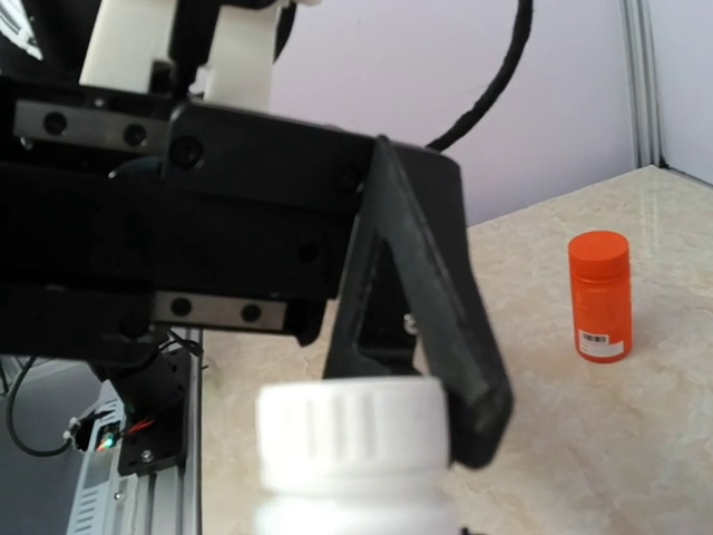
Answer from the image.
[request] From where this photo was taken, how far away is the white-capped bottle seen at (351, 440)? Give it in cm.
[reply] The white-capped bottle seen at (351, 440) sits about 7 centimeters away.
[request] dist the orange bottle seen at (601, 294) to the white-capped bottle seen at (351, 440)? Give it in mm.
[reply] I get 424 millimeters.
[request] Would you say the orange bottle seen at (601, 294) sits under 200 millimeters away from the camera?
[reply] No.
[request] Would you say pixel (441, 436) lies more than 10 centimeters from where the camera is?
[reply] No.
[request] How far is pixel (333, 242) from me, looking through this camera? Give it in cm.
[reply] It's about 15 centimeters away.
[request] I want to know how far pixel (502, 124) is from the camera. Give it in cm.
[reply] I'd say 79 centimeters.
